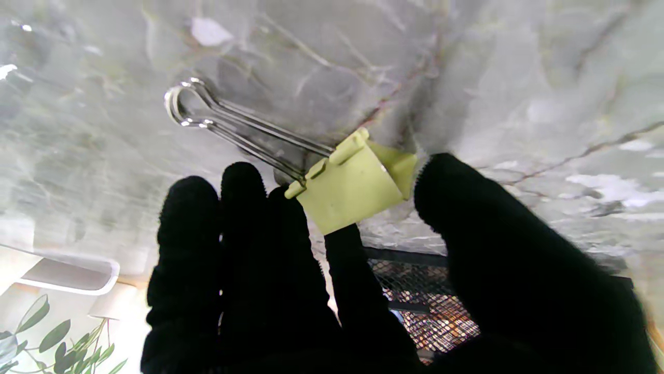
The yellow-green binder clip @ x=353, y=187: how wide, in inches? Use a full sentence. Edge to edge, the yellow-green binder clip @ x=353, y=187 spans 1.0 inches.
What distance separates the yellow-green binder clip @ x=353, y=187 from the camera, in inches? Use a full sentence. The camera sees the yellow-green binder clip @ x=353, y=187 at a depth of 3.9 inches.
